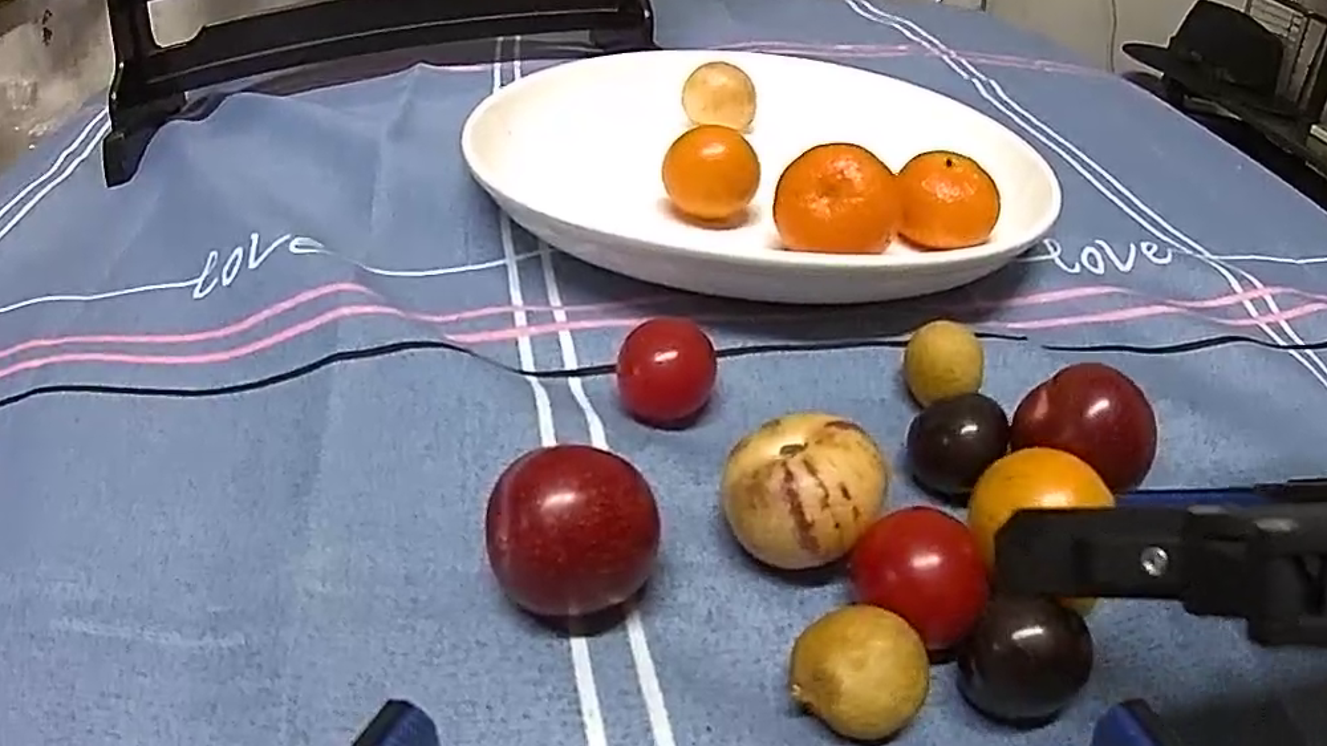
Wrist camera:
Prompt: If this picture were rotated 90 degrees clockwise, which of the pale fruit at (802, 485) or the speckled yellow fruit at (861, 671) would be further left?
Options: the speckled yellow fruit | the pale fruit
Response: the speckled yellow fruit

Prompt: In OpenGL-style texture coordinates with v = 0 at the bottom of the image, which has the smaller v, the pale fruit at (802, 485) or the speckled yellow fruit at (861, 671)?
Options: the pale fruit | the speckled yellow fruit
Response: the speckled yellow fruit

